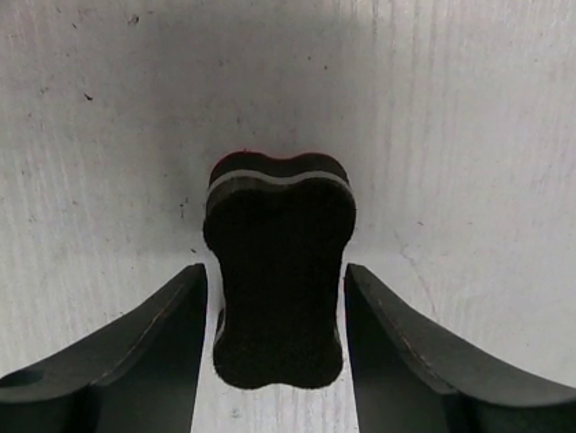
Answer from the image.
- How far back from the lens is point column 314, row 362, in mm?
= 151
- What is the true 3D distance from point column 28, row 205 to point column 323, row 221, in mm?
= 87
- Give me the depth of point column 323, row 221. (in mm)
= 131
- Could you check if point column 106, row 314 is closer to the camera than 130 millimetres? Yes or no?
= No
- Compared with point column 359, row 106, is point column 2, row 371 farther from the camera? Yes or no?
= Yes
